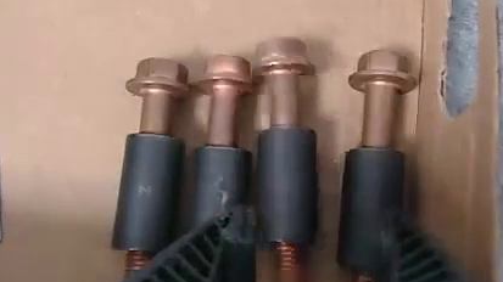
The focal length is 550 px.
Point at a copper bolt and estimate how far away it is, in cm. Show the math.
Pixel: (227, 79)
Edges: (224, 55), (224, 145)
Size in the image = 145 - 55 = 90 px
Physical size: about 2.8 cm
Depth = focal length * physical size / size in the image = 550 * 2.8 / 90 = 17.1 cm
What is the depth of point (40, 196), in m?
0.175
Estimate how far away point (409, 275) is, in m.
0.108
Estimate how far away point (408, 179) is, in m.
0.170
